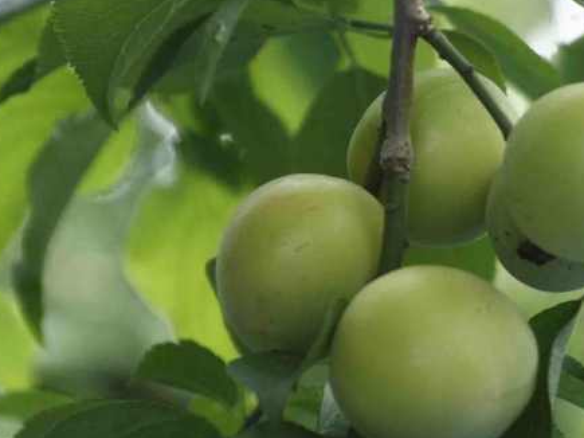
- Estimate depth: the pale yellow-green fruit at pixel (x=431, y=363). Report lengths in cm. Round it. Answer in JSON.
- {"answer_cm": 35}
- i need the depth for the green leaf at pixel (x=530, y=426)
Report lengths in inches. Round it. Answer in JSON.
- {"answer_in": 15}
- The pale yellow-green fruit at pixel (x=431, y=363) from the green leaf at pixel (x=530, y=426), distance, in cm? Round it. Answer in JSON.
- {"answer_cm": 4}
